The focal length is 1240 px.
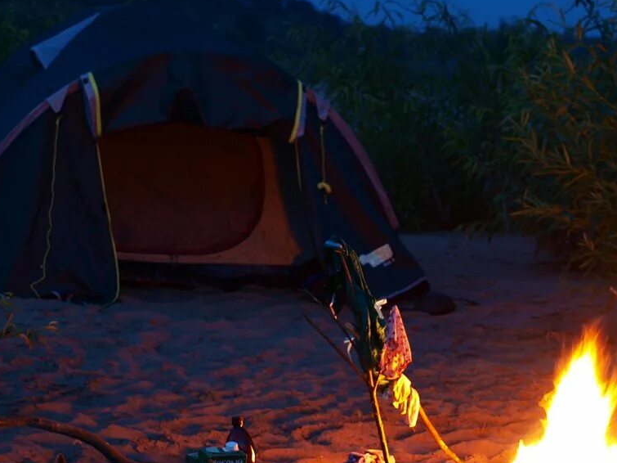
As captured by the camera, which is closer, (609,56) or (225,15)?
(609,56)

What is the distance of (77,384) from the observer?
6150mm

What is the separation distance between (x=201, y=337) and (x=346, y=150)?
82.6 inches

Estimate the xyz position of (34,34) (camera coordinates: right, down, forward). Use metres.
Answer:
(-2.85, -2.05, 13.21)

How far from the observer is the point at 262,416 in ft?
18.4

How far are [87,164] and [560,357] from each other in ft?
10.7

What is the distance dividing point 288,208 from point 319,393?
292 cm

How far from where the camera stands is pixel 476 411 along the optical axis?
569 centimetres

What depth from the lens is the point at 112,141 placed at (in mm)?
8996

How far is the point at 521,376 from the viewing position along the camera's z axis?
6414 millimetres

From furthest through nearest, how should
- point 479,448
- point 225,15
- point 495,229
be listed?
point 225,15 → point 495,229 → point 479,448

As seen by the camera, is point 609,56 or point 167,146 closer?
point 609,56

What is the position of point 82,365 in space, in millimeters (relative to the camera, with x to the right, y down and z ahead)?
(-1158, 686, 6529)

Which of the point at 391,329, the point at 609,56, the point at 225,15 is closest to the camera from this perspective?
the point at 391,329

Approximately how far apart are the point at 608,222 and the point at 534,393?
1438mm

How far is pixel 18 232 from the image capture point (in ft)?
26.3

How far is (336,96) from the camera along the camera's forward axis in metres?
13.2

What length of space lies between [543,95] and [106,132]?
9.20ft

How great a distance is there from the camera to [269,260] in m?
8.89

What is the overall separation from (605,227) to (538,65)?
2499mm

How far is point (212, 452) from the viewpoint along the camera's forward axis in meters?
3.92

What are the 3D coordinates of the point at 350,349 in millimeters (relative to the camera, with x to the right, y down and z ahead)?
(129, 361, 3817)

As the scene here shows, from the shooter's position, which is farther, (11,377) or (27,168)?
(27,168)
